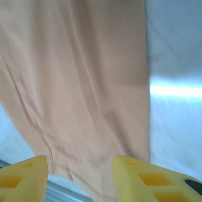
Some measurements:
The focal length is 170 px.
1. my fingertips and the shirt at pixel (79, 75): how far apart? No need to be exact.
7 centimeters
